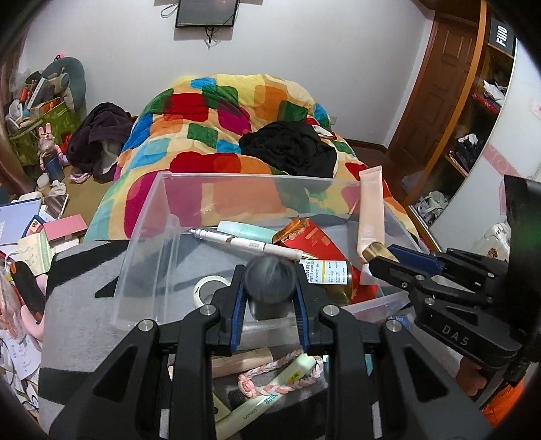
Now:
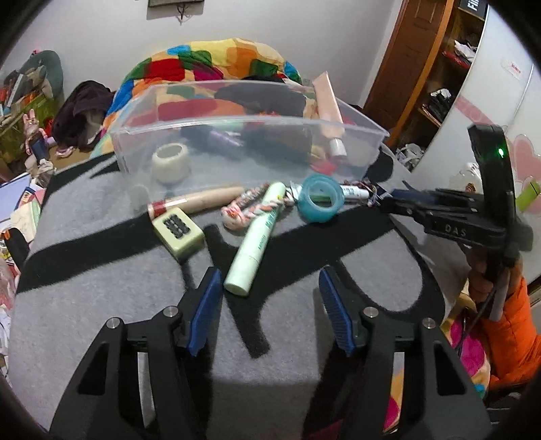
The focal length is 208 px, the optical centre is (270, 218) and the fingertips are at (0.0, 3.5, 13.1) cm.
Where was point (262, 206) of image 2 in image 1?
[278, 389]
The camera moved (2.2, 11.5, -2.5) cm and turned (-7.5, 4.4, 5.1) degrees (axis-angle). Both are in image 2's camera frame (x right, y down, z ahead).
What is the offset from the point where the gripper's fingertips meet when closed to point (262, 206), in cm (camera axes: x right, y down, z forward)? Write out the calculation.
In image 1: (278, 389)
Lens distortion: too large to triangulate
Depth by eye ≈ 15.8 cm
Right of the camera = (x − centre x) × depth ÷ focal length = (262 − 270) × 15.8 ÷ 208 = -0.6 cm
Down from the camera = (y − centre y) × depth ÷ focal length = (206 − 218) × 15.8 ÷ 208 = -0.9 cm
From the fingertips = (right, down, depth) − fingertips = (-0.6, -0.9, 15.8) − (0.0, 3.5, 13.1) = (-0.6, -4.4, 2.7) cm
Would the fingertips close on that exact spot? no
